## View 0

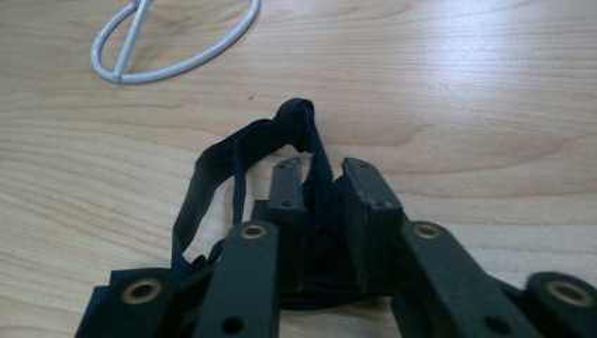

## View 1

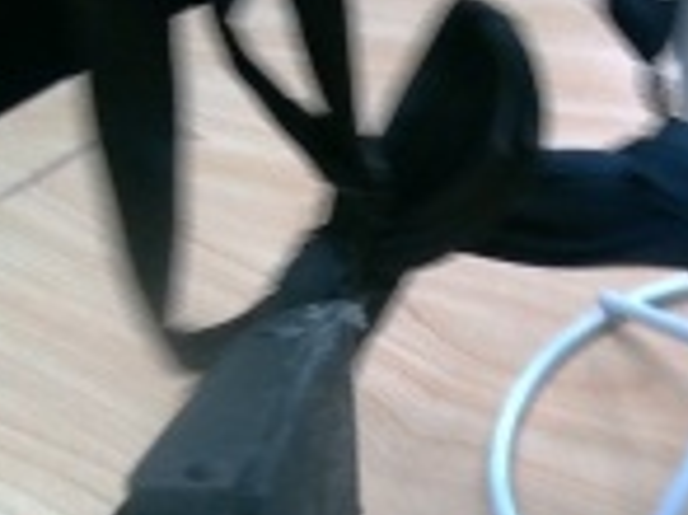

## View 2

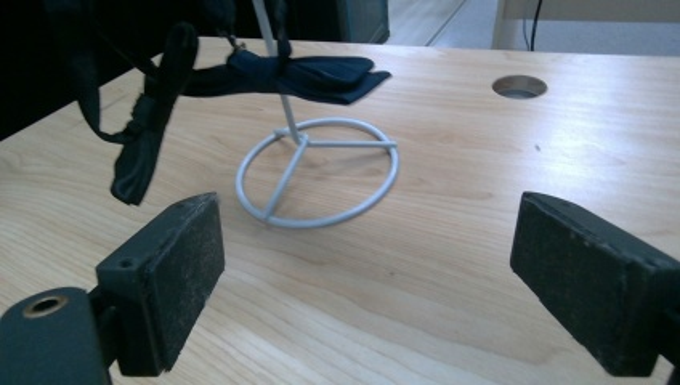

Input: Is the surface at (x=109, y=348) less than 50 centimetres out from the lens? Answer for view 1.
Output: Yes.
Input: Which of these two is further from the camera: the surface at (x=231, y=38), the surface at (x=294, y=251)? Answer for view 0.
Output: The surface at (x=231, y=38) lies farther out.
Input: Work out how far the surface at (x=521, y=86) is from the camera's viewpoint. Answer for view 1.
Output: Looks like 13.4 centimetres.
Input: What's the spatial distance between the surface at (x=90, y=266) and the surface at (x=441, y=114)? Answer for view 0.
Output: They're about 16.8 centimetres apart.
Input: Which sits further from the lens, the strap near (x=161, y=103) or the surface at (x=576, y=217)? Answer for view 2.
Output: The strap near (x=161, y=103), I'd say.
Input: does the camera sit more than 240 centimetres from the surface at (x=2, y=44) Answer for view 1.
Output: No.
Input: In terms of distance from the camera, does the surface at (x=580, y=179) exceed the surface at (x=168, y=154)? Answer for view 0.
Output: No.
